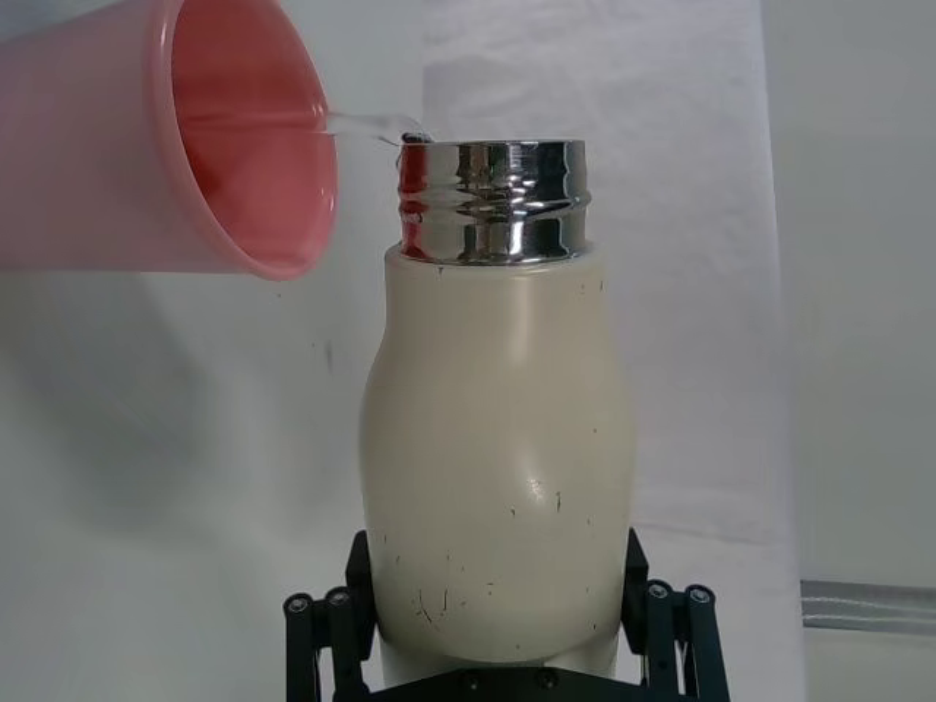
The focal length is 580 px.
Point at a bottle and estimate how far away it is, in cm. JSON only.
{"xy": [499, 435], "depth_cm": 11.5}
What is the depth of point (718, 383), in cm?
48.6
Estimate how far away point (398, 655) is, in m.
0.144
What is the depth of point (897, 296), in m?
0.661
